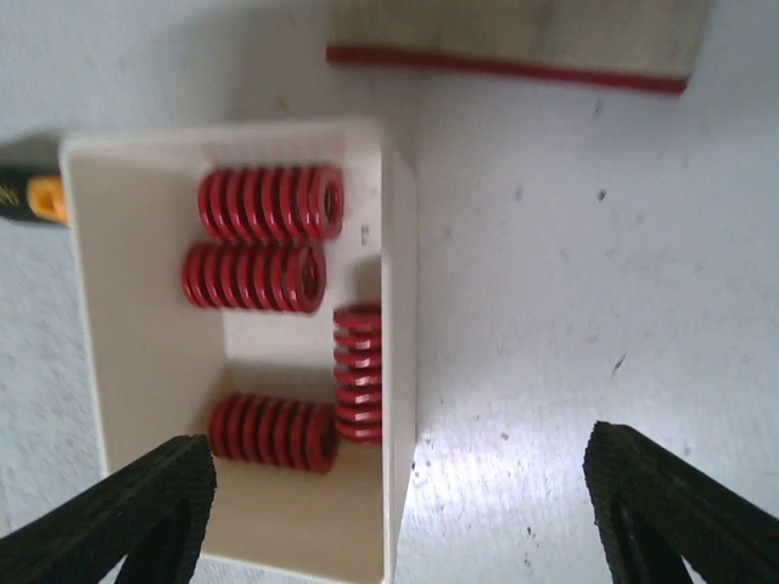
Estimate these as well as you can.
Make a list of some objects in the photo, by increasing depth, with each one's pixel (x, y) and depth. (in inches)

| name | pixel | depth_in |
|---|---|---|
| red coil spring | [274, 203] | 7.0 |
| white plastic bin | [160, 363] | 7.3 |
| red coil spring | [358, 409] | 7.3 |
| red coil spring | [213, 275] | 7.5 |
| red coil spring | [291, 433] | 7.8 |
| black and orange tool | [27, 194] | 8.1 |

